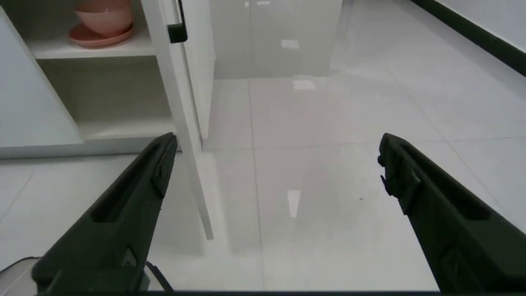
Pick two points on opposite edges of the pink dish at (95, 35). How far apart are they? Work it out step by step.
True size ≈ 16.3 cm
Opposite edges: (69, 35), (129, 37)
Apparent size = sqrt((129 - 69)^2 + (37 - 35)^2) = 60 px
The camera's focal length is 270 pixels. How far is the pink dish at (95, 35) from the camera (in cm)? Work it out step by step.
Depth = focal length * true size / apparent size = 270 * 16.3 / 60 = 73.3 cm
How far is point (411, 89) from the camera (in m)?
1.318
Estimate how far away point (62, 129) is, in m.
0.835
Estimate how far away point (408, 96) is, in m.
1.272
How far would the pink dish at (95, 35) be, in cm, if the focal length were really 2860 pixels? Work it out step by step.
Depth = focal length * true size / apparent size = 2860 * 16.3 / 60 = 777.0 cm
